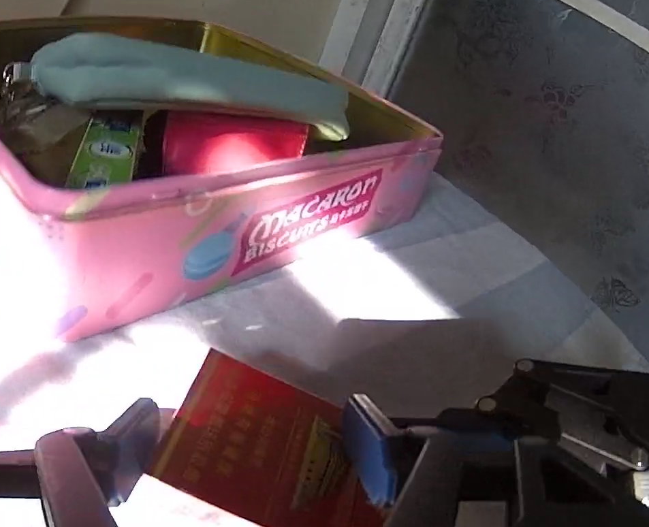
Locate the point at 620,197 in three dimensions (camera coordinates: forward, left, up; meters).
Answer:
(0.491, -0.330, 0.075)

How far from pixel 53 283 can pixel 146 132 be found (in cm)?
14.9

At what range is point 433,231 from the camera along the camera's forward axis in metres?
0.39

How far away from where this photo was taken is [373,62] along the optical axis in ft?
2.12

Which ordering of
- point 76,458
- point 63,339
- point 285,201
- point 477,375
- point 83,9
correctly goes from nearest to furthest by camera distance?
point 76,458, point 63,339, point 285,201, point 477,375, point 83,9

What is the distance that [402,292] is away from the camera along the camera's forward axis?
12.02 inches

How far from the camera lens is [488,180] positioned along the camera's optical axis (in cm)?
60.4

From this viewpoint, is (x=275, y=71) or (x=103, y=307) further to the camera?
(x=275, y=71)

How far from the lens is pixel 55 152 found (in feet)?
0.77

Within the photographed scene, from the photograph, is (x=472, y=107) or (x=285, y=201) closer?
(x=285, y=201)

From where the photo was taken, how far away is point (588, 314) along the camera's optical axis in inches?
15.34

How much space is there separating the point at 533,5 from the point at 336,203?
0.42 m

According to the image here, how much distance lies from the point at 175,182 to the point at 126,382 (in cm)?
8.0

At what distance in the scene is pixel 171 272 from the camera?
0.21 metres

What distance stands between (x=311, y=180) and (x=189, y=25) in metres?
0.33

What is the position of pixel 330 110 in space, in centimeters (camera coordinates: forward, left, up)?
(33.6, -0.6, 10.4)

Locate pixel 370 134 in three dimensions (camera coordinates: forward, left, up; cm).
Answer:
(40.8, -3.9, 10.5)

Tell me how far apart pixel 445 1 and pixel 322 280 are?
0.47m

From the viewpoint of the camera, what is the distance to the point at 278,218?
0.813 feet

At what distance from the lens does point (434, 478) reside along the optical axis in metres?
0.09

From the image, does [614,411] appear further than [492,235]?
No

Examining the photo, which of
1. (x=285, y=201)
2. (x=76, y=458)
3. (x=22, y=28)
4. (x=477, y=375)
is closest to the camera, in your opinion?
(x=76, y=458)
